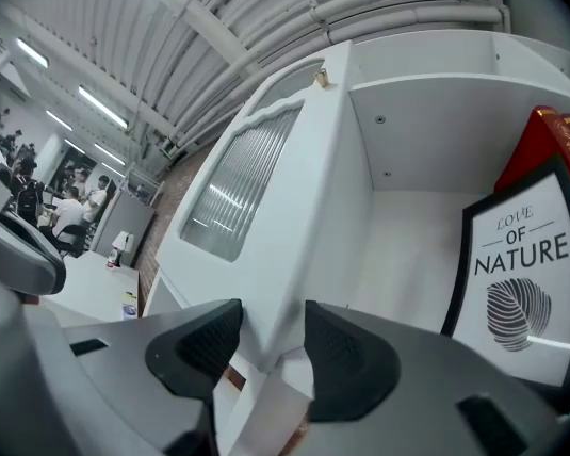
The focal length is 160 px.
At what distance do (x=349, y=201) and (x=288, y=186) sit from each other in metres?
0.090

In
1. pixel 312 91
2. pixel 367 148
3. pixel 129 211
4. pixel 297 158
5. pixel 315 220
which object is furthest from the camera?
pixel 129 211

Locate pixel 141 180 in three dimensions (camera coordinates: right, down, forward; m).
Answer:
(-2.275, -0.746, 1.945)

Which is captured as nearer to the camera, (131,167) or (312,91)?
(312,91)

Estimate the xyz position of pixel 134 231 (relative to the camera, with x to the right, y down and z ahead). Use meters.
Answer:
(-1.850, 0.059, 1.526)

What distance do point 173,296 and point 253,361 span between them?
0.273 metres

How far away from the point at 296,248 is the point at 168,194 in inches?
93.43

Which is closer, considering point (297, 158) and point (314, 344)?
point (314, 344)

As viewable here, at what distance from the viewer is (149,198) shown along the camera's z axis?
6.932ft

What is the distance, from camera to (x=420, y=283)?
0.226m

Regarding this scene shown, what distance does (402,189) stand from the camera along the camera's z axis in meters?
0.308

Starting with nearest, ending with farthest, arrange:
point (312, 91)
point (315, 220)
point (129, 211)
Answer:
point (315, 220), point (312, 91), point (129, 211)

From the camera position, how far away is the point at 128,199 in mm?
1435

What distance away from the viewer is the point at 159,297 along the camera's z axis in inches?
9.57

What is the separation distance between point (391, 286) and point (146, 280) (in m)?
1.700

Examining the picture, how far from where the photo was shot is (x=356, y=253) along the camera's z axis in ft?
0.735

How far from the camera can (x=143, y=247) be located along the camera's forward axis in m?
1.597

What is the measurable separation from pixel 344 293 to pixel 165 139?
140.59 inches

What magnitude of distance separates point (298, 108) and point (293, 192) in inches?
7.07

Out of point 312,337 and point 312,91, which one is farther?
point 312,91

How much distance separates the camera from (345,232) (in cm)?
17.6

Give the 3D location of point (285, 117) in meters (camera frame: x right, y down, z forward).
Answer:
(0.002, -0.176, 0.226)

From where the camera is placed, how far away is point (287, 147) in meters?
0.152
